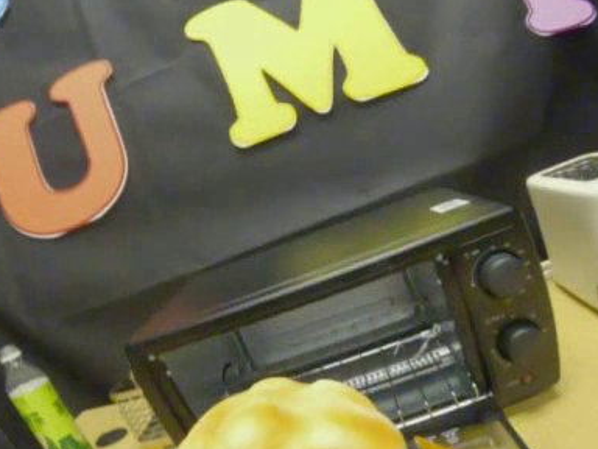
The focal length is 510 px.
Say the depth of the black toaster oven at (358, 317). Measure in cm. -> 58.4 cm.
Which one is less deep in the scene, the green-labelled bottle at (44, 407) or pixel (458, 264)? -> Pixel (458, 264).
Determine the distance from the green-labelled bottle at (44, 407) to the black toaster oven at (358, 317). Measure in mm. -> 411 mm.
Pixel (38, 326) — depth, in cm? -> 82.0 cm.
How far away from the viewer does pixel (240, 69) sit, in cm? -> 81.2 cm.
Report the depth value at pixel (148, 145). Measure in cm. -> 81.2 cm.
